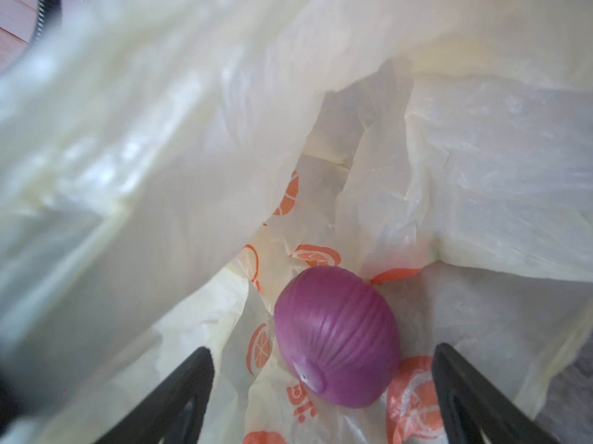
Which way and how far, horizontally and vertically, to line the fingers up with the plastic bag at pixel column 520, row 173, in mm? right by 69 mm / up by 63 mm
Is the purple onion at pixel column 339, row 307 on the left or right of the gripper as seen in the photo? right
Robot self-check: advance 10 mm in gripper direction; still short of the purple onion at pixel column 339, row 307? yes
